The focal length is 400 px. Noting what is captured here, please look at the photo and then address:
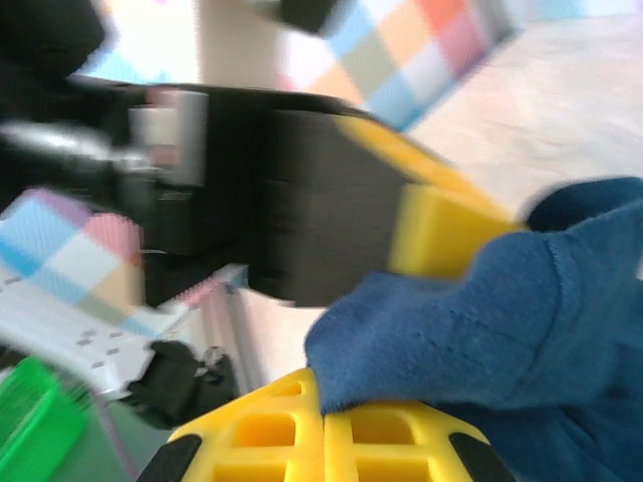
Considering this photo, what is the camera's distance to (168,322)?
2.560 feet

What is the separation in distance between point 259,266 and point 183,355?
1.245ft

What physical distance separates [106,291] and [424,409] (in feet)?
2.483

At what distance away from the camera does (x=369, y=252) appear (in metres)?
0.108

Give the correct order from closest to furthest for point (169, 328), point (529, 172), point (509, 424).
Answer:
1. point (509, 424)
2. point (529, 172)
3. point (169, 328)

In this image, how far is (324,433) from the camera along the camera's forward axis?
0.209ft

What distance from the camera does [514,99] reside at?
0.577 m

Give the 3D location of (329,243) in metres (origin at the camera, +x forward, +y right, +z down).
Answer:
(0.114, 0.004, 0.000)

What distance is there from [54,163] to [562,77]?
62.3 centimetres

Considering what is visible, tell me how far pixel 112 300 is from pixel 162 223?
2.333ft

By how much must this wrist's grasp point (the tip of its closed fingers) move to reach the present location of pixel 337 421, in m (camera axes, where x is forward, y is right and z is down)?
(-0.025, 0.002, -0.004)

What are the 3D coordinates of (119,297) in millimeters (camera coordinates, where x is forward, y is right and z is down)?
(723, -364, 102)

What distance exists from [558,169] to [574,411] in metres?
0.419

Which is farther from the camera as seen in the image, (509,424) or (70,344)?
(70,344)

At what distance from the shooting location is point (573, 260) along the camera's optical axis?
76mm

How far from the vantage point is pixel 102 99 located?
0.488ft

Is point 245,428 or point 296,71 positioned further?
point 296,71

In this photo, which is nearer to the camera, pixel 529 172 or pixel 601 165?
pixel 601 165

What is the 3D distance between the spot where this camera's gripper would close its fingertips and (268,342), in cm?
48.9

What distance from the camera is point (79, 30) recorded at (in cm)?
13.3

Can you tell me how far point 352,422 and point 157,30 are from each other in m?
0.654

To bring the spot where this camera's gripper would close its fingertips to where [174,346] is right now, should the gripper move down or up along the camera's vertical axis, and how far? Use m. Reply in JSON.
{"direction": "down", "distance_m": 0.088}

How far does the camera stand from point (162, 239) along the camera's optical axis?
10.6 cm

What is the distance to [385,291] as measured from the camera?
0.094 meters

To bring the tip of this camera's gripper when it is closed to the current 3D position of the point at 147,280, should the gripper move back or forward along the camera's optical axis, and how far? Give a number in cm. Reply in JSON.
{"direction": "forward", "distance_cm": 1.9}

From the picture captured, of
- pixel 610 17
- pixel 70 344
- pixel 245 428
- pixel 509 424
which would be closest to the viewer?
pixel 245 428

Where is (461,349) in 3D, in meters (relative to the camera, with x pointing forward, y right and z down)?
(0.071, 0.026, 0.020)
